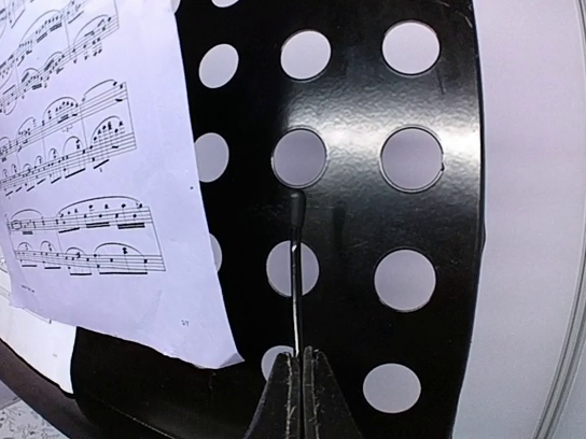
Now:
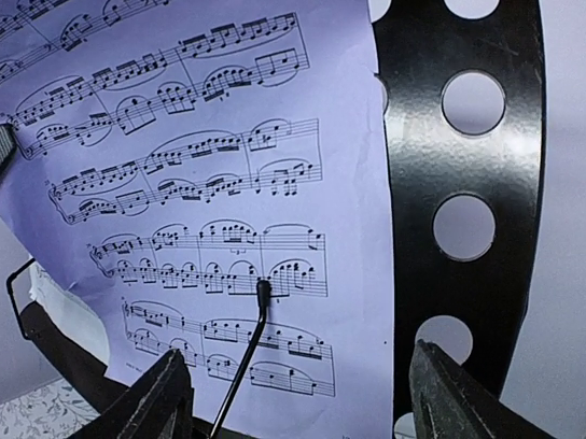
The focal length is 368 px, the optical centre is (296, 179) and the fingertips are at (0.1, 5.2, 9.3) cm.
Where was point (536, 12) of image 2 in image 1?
out of view
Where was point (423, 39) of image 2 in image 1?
out of view
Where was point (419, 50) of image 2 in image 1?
[359, 7]
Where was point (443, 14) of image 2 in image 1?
out of view
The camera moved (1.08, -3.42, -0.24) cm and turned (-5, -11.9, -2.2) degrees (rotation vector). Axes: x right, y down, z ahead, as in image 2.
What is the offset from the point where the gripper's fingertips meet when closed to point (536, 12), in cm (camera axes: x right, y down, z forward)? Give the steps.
Match in image 1: out of view, so can't triangulate
Depth by eye ≈ 10.9 cm
Right of the camera ≈ 9.1 cm
Down from the camera ≈ -6.3 cm
From the fingertips = (right, down, depth) - fingertips = (9.1, -6.3, 10.9) - (0.1, 5.2, 9.3) = (9.0, -11.5, 1.6) cm
Is that point where the fingertips would close? no
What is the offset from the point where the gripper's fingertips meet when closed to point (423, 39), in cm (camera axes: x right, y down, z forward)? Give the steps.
Match in image 1: out of view, so can't triangulate
Depth by eye ≈ 13.1 cm
Right of the camera ≈ 5.0 cm
Down from the camera ≈ -5.5 cm
From the fingertips = (right, down, depth) - fingertips = (5.0, -5.5, 13.1) - (0.1, 5.2, 9.3) = (4.9, -10.7, 3.8) cm
Is that point where the fingertips would close? no
